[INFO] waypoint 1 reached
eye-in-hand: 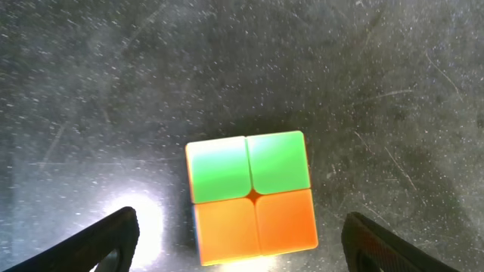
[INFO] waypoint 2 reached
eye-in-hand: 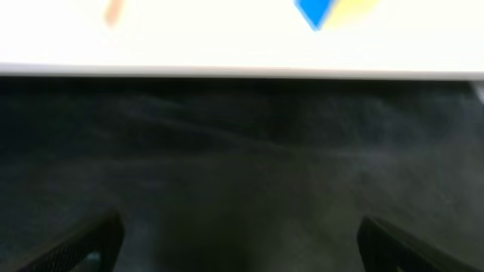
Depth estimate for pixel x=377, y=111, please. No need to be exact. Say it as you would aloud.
Twenty-eight centimetres
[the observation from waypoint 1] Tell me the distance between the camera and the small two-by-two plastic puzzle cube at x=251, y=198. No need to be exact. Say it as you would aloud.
Ten centimetres
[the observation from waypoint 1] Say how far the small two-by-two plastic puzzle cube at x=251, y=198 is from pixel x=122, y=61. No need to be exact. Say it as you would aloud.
Twelve centimetres
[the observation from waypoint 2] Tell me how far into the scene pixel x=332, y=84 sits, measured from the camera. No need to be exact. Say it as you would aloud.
Twenty-nine centimetres
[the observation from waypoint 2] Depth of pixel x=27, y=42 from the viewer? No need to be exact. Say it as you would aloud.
Fifteen centimetres
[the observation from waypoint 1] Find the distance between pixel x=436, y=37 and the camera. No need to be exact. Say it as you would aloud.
Seventeen centimetres
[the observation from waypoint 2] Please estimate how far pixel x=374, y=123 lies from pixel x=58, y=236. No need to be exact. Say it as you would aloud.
Thirty-one centimetres
